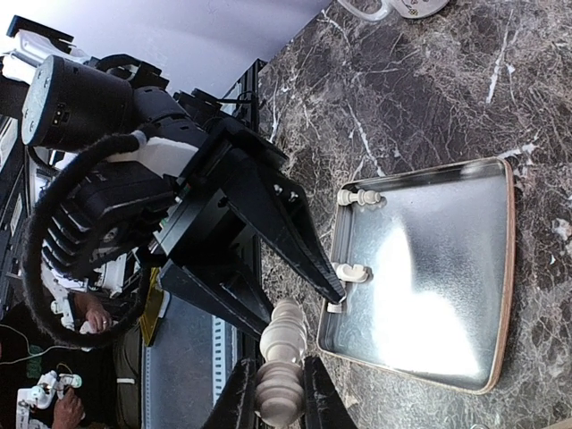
Point column 459, row 267 has a depth from the camera of 20.1cm.
The depth of point column 216, row 128 is 14.9cm.
A string stretched from point column 159, row 82 to point column 216, row 128 would measure 13.6cm.
The z-distance from the camera to point column 429, row 253 is 22.5cm.
Point column 189, row 399 has a depth from the camera of 45.4cm.
The distance of point column 429, row 253 from point column 167, row 317 is about 55.8cm.
